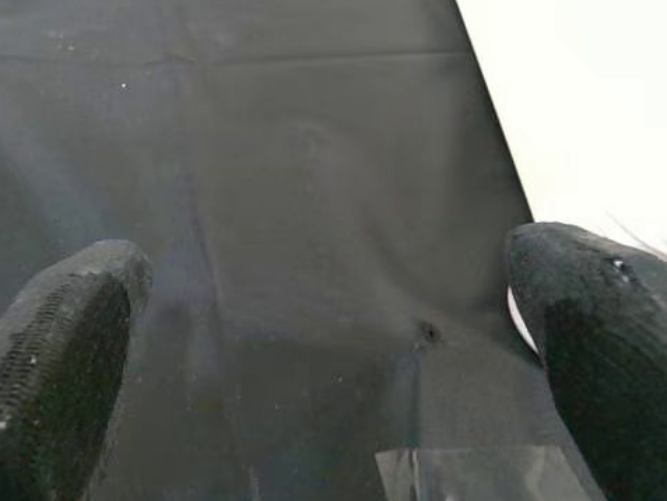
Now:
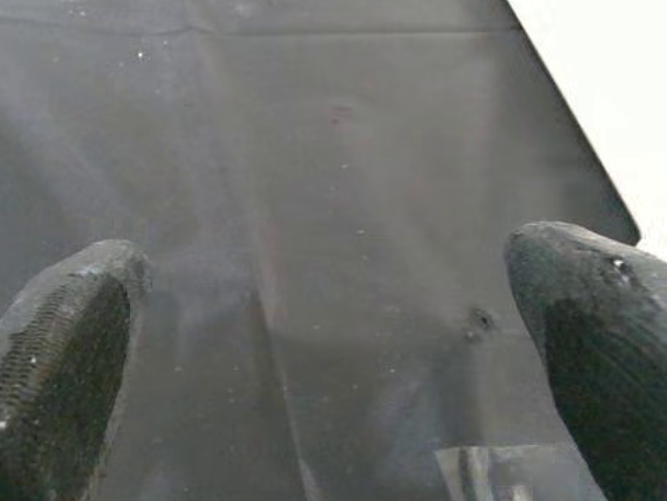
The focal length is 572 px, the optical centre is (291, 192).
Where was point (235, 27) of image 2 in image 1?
[214, 55]
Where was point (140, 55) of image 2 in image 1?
[123, 86]
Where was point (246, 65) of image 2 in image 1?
[223, 92]
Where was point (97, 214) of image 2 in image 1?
[74, 239]
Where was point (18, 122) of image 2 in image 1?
[6, 153]
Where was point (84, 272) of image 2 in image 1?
on the gripper
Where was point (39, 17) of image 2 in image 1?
[29, 53]
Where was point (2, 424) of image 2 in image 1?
on the gripper
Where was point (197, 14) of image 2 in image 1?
[179, 45]
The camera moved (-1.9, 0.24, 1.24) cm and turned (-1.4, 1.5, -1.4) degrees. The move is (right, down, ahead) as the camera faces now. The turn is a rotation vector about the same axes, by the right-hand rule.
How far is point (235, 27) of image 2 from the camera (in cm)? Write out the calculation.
Match in image 1: (214, 55)
Lens distortion: small
Corrected for the turn = (214, 55) rotated by (1.4, -1.5, 1.4) degrees = (202, 38)
Disparity in x = 202 − 235 = -33 px
Pixels from centre = 202 − 291 = -89 px
Depth = (focal length × move right − pixels from centre × move ahead) / disparity = (572 × (-1.9) − (-89) × 1.24) / (-33) = (-1086.8 − (-110.36)) / (-33) = -976.44 / (-33) = 29.6 cm
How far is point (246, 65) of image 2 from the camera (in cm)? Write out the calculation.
Match in image 1: (223, 92)
Lens distortion: small
Corrected for the turn = (223, 92) rotated by (1.4, -1.5, 1.4) degrees = (210, 75)
Disparity in x = 210 − 246 = -36 px
Pixels from centre = 210 − 291 = -81 px
Depth = (focal length × move right − pixels from centre × move ahead) / disparity = (572 × (-1.9) − (-81) × 1.24) / (-36) = (-1086.8 − (-100.44)) / (-36) = -986.36 / (-36) = 27.4 cm
